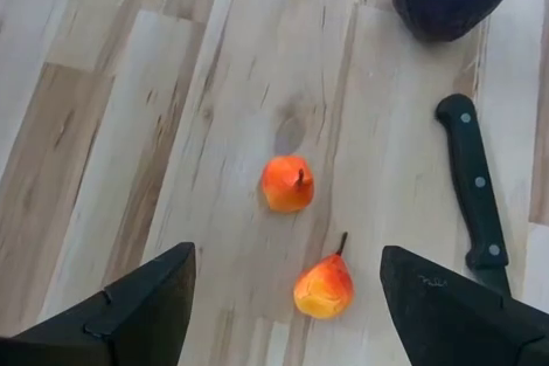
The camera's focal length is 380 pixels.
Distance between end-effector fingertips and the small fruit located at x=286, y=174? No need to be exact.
approx. 0.09 meters
